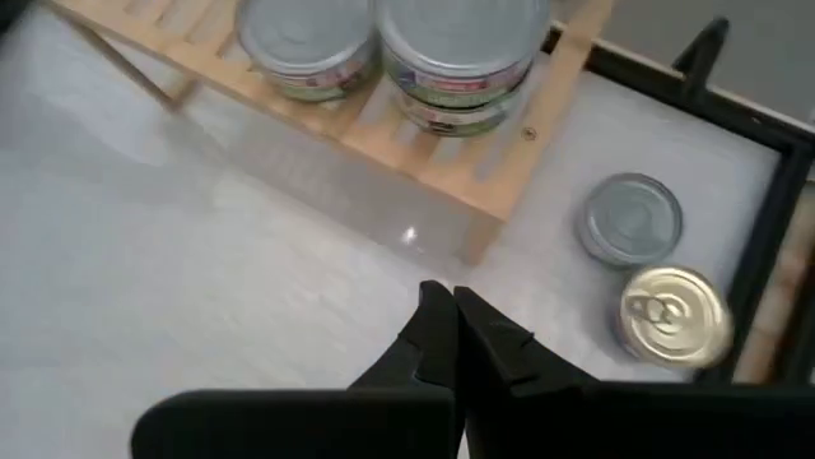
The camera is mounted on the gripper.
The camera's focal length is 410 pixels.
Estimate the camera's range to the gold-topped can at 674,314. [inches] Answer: The range from the camera to the gold-topped can at 674,314 is 13.2 in.
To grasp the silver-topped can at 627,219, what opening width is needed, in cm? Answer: The real-world width of the silver-topped can at 627,219 is close to 9.7 cm.
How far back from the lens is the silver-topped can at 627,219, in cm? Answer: The silver-topped can at 627,219 appears at a camera distance of 37.5 cm.
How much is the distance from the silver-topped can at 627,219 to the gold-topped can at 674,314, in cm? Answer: The estimated distance from the gold-topped can at 674,314 to the silver-topped can at 627,219 is 9.0 cm.
